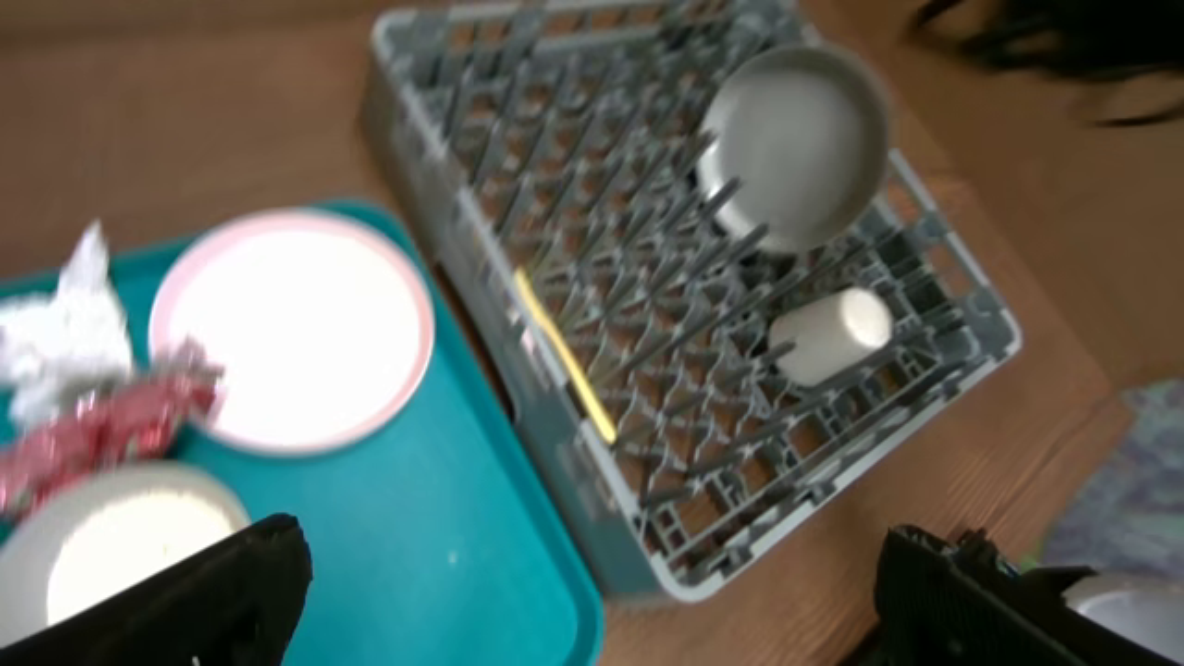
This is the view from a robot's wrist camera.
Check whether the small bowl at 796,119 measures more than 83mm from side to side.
Yes.
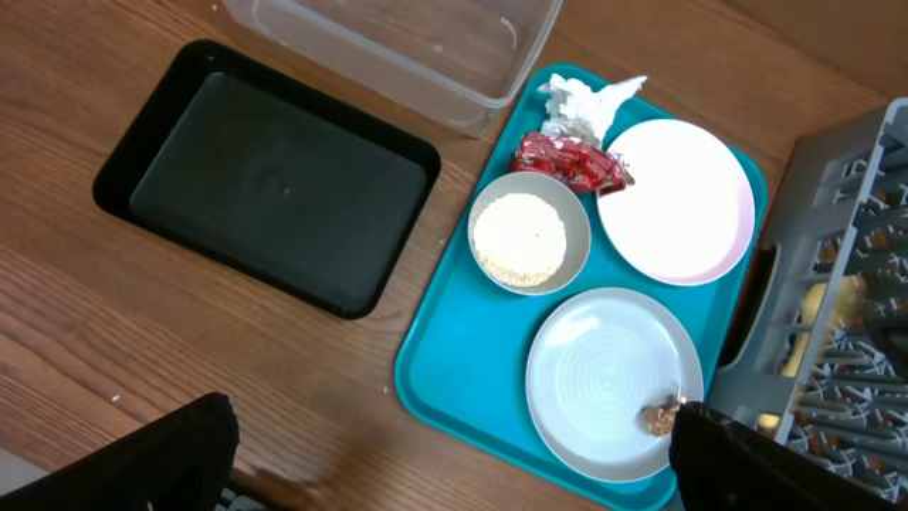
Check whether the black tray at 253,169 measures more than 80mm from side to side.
Yes.
